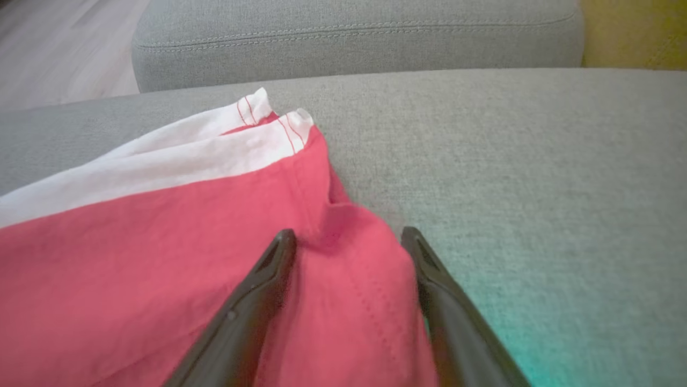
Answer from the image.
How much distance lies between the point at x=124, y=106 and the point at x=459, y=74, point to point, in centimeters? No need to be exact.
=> Around 22 cm.
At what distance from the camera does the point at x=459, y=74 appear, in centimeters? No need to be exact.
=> Roughly 17 cm.
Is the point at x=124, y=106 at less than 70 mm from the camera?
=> nope
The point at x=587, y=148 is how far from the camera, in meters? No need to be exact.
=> 0.12 m from the camera.
